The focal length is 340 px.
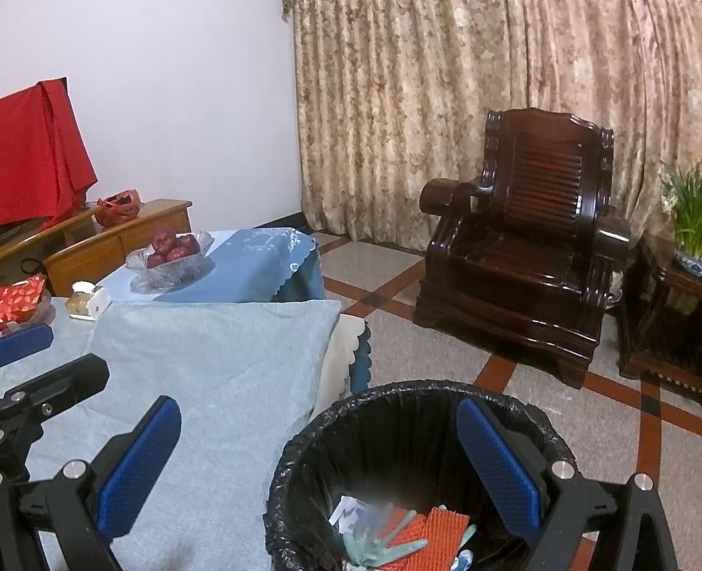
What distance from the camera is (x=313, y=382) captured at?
1.500ft

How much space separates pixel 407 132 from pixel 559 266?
4.330 feet

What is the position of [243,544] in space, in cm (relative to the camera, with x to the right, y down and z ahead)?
(-10.1, 25.6, 24.9)

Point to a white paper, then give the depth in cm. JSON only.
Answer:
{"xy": [346, 513], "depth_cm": 41.3}

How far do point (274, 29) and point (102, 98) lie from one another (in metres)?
1.442

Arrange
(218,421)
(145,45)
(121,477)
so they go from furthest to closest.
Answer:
1. (145,45)
2. (218,421)
3. (121,477)

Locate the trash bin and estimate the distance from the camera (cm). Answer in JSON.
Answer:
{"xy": [297, 453], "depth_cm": 33.6}

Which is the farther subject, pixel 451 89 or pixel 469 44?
pixel 451 89

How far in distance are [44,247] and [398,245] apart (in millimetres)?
2199

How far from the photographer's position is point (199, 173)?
1.963 m

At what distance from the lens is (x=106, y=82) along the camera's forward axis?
4.125ft

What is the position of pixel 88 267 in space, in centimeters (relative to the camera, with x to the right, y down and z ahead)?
(-118.0, -10.3, 118.6)

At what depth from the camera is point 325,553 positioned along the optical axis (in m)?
0.274

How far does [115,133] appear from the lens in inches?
55.89

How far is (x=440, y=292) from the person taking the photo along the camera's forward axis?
1.363m

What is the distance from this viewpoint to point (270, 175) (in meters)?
2.436

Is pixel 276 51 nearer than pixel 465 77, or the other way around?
pixel 465 77

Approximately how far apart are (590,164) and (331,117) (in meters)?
1.789

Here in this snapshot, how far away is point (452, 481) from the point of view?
0.423m
